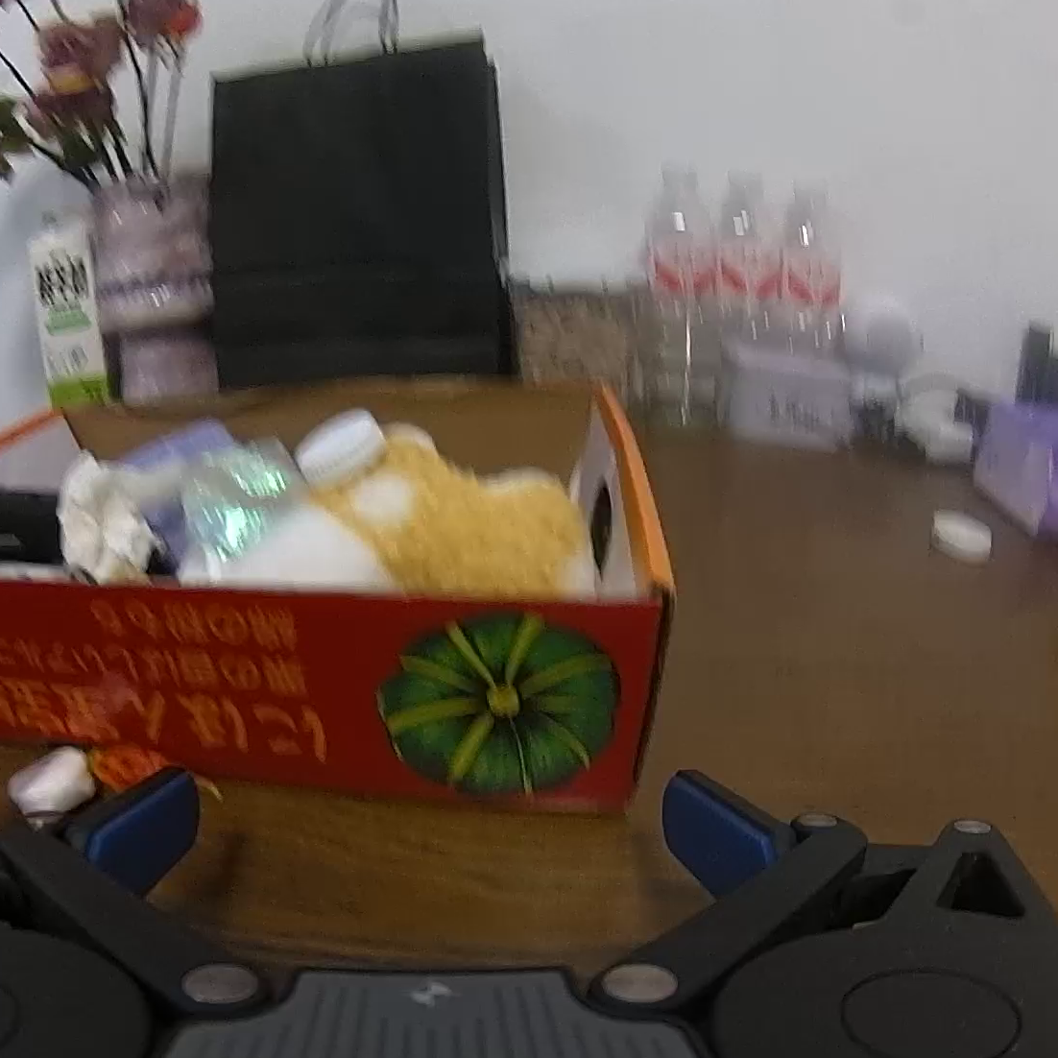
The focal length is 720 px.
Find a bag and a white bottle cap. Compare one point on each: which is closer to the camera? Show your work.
Bag: pixel (360, 200), depth ≈ 52.4 cm
White bottle cap: pixel (344, 446), depth ≈ 23.0 cm
Comparison: 23.0 < 52.4
Answer: white bottle cap
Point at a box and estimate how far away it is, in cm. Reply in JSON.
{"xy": [221, 681], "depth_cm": 18.6}
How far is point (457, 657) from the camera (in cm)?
17.1
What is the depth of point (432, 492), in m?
0.228
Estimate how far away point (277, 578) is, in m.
0.214
